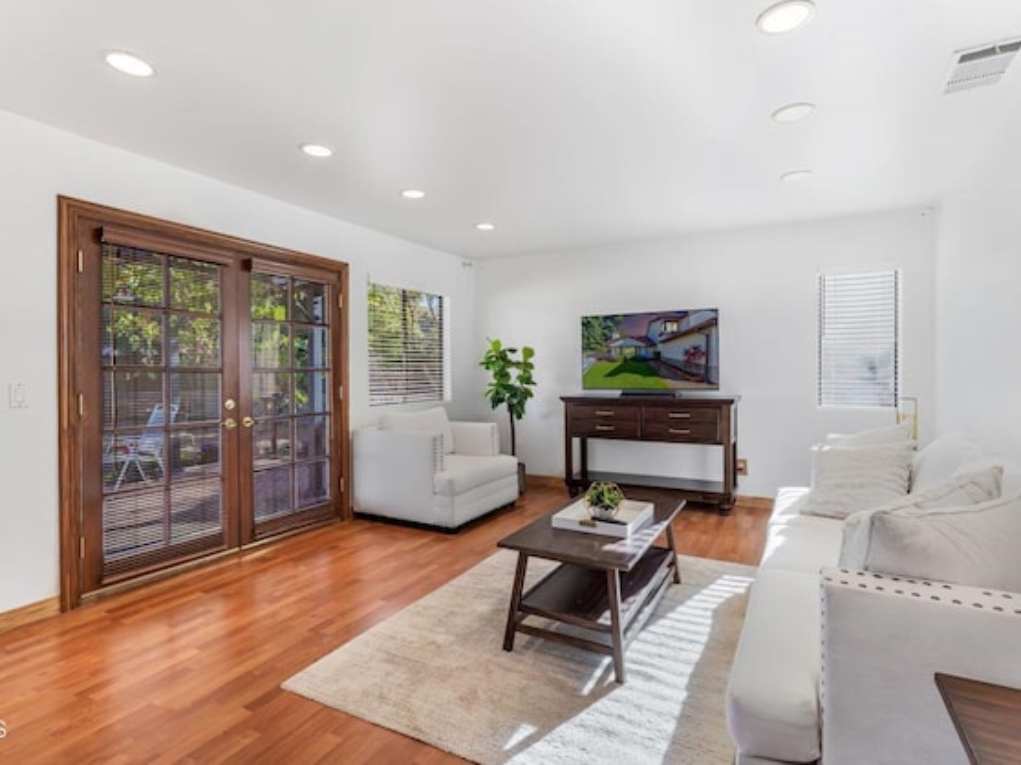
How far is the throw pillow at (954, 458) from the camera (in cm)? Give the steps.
Edges: (911, 487), (984, 448)
Actual size ≈ 38.5 cm
Size in pixels = √((984 - 911)² + (487 - 448)²) = 83 px
Focal length ≈ 550 px
Distance from the camera = focal length × actual size / size in pixels = 550 × 38.5 / 83 = 255.1 cm
